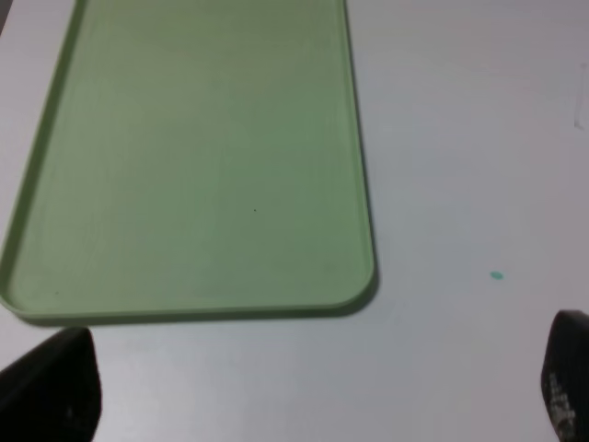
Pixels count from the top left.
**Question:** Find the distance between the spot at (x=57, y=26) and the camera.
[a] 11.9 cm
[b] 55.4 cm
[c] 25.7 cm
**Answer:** [b]

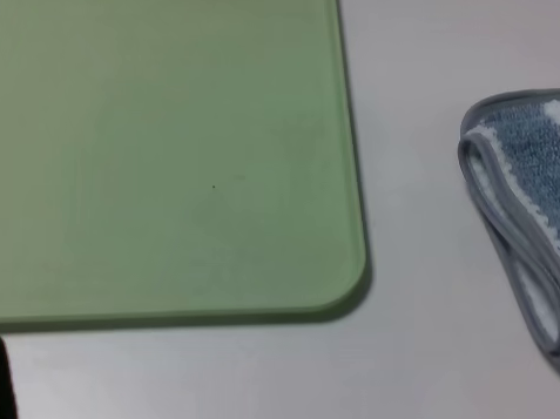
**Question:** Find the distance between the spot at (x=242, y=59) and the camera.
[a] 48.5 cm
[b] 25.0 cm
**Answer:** [a]

